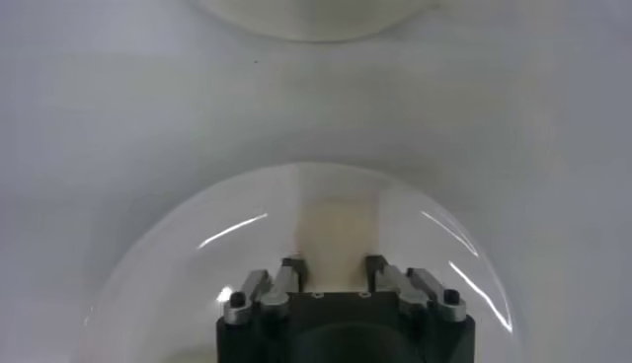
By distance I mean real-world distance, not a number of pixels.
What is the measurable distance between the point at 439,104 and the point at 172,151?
8.08 inches

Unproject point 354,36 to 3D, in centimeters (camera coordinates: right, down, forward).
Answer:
(2.6, -11.4, 24.3)

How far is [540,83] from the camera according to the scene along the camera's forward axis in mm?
267

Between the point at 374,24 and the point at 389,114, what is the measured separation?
0.068m

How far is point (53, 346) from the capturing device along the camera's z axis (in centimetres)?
22.0

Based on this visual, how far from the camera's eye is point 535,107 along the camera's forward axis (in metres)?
0.266

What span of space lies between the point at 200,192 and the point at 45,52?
0.144m

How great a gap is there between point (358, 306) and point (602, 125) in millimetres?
276

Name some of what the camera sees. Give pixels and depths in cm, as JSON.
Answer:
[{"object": "baozi", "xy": [336, 230], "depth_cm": 25.2}]

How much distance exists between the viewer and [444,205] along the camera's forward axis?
25.2 centimetres

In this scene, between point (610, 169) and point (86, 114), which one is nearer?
point (86, 114)

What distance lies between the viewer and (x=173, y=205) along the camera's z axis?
9.06 inches

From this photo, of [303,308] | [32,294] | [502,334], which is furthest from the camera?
[502,334]

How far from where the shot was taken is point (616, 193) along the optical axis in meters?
0.273

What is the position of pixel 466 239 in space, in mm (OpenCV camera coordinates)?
(115, 40, 252)

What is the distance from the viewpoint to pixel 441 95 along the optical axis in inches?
10.08

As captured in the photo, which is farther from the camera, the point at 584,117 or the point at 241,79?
the point at 584,117

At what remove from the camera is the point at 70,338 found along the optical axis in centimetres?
22.1
